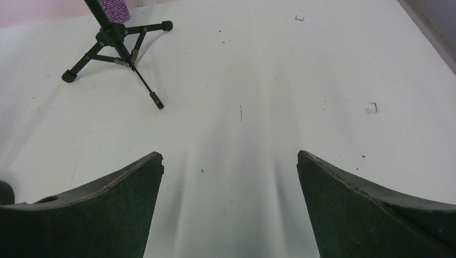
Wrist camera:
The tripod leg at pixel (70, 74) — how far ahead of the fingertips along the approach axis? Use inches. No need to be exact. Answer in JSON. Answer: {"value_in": 8}
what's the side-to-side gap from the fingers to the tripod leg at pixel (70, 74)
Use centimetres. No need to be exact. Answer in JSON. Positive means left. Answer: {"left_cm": 25}
